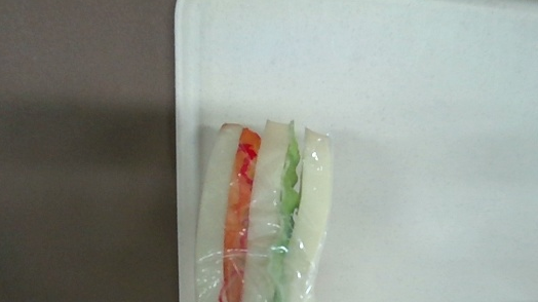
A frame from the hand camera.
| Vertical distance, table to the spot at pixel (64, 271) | 0.0 cm. |
